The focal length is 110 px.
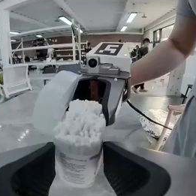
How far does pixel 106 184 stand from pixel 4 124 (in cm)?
40.2

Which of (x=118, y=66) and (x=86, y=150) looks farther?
(x=118, y=66)

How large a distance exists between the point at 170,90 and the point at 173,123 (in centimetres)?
295.4

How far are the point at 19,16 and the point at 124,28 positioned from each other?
4797 mm

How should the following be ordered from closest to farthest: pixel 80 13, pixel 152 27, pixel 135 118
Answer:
pixel 135 118 → pixel 80 13 → pixel 152 27

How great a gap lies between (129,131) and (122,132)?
27 mm

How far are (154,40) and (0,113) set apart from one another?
681.4cm

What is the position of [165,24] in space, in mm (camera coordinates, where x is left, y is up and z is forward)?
(-3048, 3054, 4063)

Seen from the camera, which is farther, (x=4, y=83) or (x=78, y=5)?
(x=78, y=5)

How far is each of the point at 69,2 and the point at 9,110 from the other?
3.929 meters

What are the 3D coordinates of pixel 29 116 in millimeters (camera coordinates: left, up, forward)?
(282, -84, 413)

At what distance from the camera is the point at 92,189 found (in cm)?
20.2

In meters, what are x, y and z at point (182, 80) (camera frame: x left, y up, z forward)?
(-2.347, 0.444, 2.844)

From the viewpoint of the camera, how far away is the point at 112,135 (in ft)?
1.185

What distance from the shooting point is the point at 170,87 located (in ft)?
11.011

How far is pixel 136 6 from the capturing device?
10.231ft

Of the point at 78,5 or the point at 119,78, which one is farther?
the point at 78,5

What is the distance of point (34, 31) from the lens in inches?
89.17

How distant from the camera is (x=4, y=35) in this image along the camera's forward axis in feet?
7.309

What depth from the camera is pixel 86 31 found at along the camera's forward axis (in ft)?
17.314

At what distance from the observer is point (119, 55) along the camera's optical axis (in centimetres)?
21.1

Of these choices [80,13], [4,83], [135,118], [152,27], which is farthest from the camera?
[152,27]

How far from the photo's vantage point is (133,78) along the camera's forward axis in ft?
1.093
